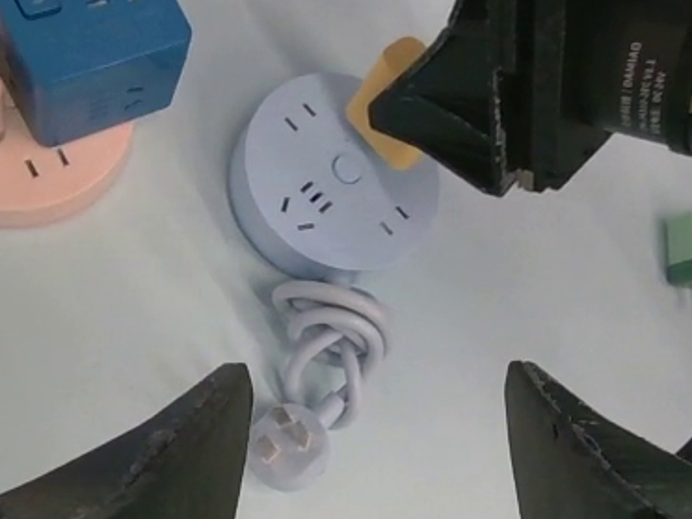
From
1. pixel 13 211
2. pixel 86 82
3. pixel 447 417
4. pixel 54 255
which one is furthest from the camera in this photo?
pixel 447 417

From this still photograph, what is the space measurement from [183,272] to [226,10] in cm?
13.6

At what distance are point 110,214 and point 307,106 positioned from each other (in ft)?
0.339

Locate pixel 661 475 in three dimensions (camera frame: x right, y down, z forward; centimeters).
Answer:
(3.8, 2.6, 8.4)

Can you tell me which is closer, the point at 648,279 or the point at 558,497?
the point at 558,497

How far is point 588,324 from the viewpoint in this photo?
1.376 feet

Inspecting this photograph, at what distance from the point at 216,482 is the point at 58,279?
22.7cm

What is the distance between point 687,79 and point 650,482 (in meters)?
0.167

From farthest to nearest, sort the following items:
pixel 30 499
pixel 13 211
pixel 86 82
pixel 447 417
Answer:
pixel 447 417
pixel 13 211
pixel 86 82
pixel 30 499

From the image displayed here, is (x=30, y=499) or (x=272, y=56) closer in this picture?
(x=30, y=499)

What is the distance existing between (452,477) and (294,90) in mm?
208

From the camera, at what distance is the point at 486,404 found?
383 mm

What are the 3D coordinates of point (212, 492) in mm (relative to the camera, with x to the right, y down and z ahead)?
(-21, 37, 116)

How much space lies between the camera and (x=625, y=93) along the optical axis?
0.224 meters

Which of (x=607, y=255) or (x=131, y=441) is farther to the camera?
(x=607, y=255)

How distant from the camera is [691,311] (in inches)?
17.82

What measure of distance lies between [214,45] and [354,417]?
195 mm

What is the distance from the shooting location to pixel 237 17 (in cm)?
37.4

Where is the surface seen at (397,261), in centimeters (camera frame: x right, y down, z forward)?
(2.6, 0.0, 37.9)

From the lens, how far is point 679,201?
1.533ft

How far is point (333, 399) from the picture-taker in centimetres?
35.1

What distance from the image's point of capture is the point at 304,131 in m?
0.345

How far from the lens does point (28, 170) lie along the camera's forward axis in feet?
0.984
